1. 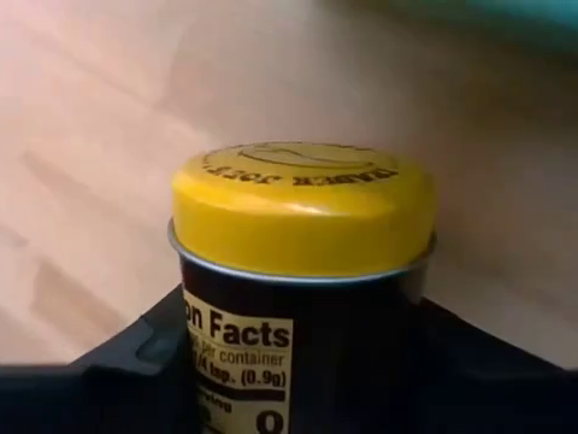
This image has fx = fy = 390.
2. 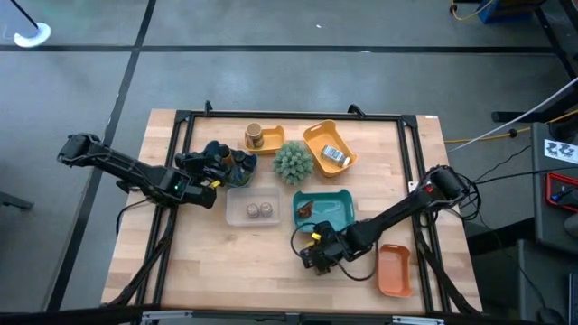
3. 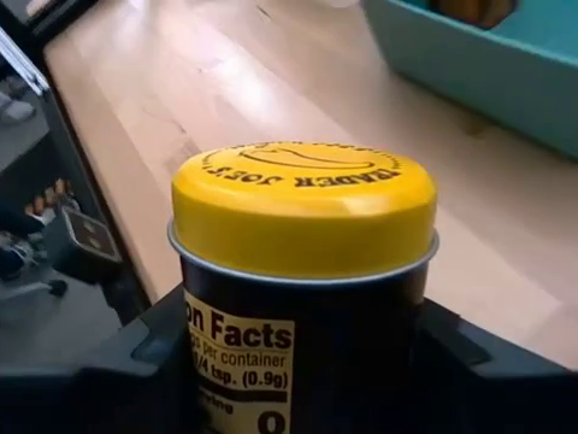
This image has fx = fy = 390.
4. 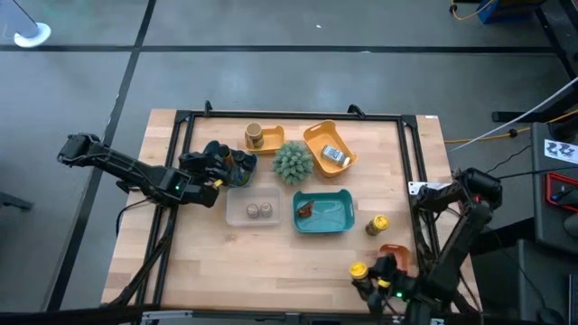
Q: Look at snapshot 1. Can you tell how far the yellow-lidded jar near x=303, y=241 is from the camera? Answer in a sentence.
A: The distance from the camera to the yellow-lidded jar near x=303, y=241 is 0.058 m.
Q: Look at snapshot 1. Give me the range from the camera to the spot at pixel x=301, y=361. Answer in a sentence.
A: Looking through the camera, the spot at pixel x=301, y=361 is about 0.066 m away.
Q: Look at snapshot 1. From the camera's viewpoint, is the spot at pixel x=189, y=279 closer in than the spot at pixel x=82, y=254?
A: yes
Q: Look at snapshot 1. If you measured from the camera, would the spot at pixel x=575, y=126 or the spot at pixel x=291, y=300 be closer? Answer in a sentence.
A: Of the spot at pixel x=575, y=126 and the spot at pixel x=291, y=300, the camera is closer to the spot at pixel x=291, y=300.
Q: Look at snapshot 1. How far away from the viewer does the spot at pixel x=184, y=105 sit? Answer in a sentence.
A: From where the picture was taken, the spot at pixel x=184, y=105 is about 0.142 m away.
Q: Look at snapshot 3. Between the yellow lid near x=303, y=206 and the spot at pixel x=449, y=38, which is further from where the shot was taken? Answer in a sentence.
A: Measured from the camera, the farther of the spot at pixel x=449, y=38 and the yellow lid near x=303, y=206 is the spot at pixel x=449, y=38.
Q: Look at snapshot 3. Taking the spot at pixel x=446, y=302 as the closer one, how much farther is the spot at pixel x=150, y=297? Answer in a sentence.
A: The extra depth of the spot at pixel x=150, y=297 over the spot at pixel x=446, y=302 is 0.064 m.
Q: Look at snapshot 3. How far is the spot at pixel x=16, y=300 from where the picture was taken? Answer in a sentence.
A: Measured from the camera, the spot at pixel x=16, y=300 is 1.539 m away.
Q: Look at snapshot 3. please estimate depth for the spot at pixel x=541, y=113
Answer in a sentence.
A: Looking through the camera, the spot at pixel x=541, y=113 is about 0.212 m away.
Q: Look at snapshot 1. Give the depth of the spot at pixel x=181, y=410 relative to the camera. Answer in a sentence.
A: The camera's distance to the spot at pixel x=181, y=410 comes out to 0.063 m.
